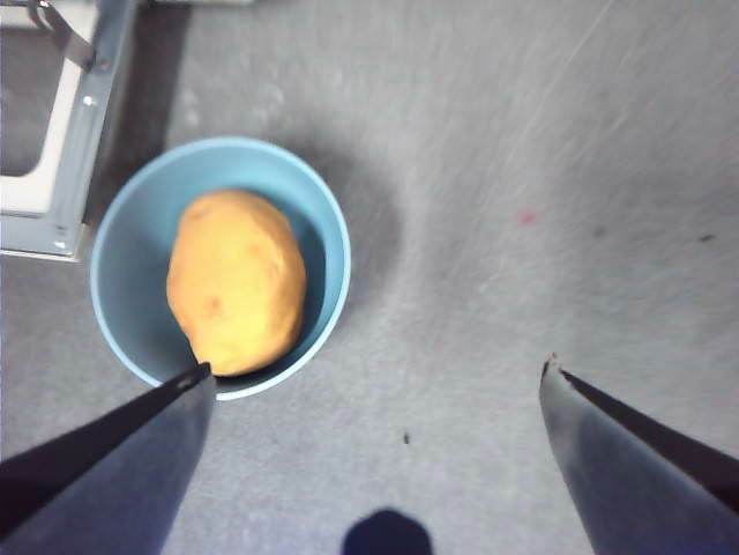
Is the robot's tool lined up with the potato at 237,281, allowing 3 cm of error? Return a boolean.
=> false
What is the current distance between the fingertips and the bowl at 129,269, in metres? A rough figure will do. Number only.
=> 0.18
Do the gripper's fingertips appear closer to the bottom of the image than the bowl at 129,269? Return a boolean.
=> true
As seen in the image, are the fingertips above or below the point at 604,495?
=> above
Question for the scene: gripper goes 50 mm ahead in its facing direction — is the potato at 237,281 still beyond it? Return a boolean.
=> true
